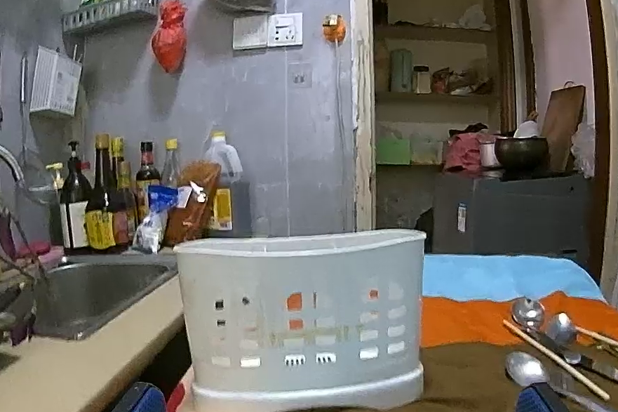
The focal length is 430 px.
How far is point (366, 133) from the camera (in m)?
1.000
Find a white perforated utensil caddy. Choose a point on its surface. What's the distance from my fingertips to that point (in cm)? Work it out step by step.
Where the fingertips would meet: at (335, 378), depth ≈ 13.1 cm
White perforated utensil caddy: at (297, 323), depth ≈ 29.5 cm
Ahead = object depth − fingertip depth = 29.5 − 13.1 = 16.4 cm
Right of the fingertips ≈ -2.7 cm
Down from the fingertips ≈ 0.5 cm
Total distance = √(ahead² + right² + down²) = √(16.4² + (-2.7)² + 0.5²) = 16.6 cm
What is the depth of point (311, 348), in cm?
30.0
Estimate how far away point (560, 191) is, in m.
1.344
